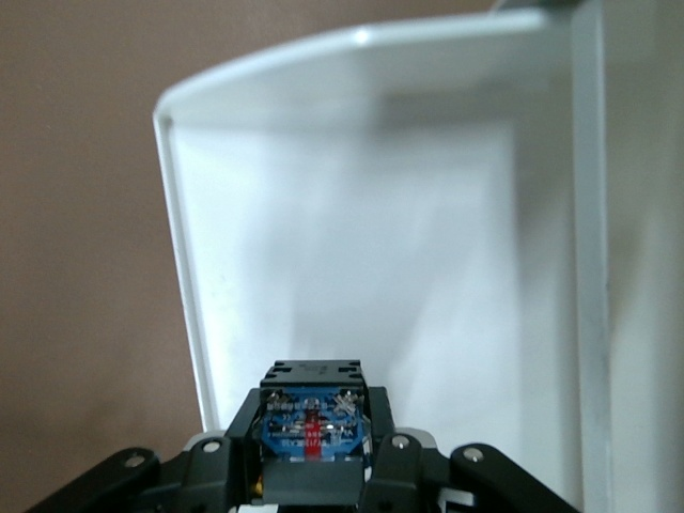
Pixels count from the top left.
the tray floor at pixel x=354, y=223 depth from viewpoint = 185 mm
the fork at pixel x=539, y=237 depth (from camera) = not in this picture
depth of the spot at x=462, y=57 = 138 mm
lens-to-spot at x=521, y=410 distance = 199 mm
